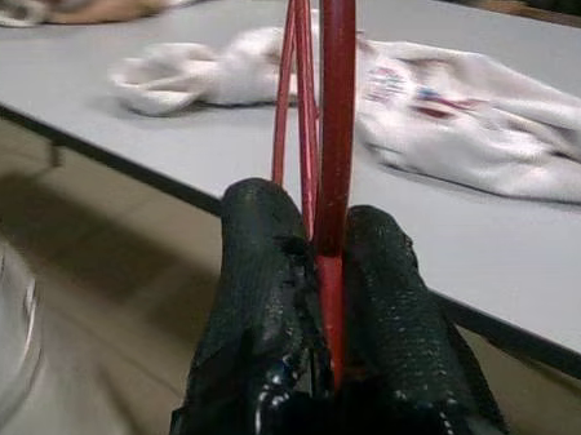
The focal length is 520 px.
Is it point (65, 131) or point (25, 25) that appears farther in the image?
point (25, 25)

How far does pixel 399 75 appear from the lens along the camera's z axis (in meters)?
0.451

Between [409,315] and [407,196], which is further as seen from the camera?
[407,196]

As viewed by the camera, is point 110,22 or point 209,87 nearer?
point 209,87

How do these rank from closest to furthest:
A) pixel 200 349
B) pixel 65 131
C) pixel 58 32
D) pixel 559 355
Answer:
pixel 200 349 → pixel 559 355 → pixel 65 131 → pixel 58 32

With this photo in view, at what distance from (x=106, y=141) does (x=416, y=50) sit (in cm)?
27.6

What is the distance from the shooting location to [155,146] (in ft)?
1.181

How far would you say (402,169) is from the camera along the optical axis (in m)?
0.356

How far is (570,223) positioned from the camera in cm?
31.8

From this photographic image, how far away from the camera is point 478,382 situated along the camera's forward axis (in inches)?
2.47

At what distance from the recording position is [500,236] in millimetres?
303

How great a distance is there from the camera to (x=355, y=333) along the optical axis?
6.6cm

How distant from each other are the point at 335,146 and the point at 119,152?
12.15 inches

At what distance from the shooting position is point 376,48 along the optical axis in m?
0.453

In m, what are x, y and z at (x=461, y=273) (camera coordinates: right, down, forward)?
(0.088, 0.029, 0.278)

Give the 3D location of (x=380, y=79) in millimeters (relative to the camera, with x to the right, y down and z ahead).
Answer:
(76, -119, 447)

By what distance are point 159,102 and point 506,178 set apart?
0.840 feet

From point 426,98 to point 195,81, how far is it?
191mm

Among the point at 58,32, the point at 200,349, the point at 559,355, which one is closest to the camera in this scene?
the point at 200,349

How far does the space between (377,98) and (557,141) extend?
0.136 metres

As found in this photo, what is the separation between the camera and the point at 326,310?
0.238 feet

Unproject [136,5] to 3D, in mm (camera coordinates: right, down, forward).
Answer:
(-194, -264, 626)

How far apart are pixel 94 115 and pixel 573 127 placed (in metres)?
0.357
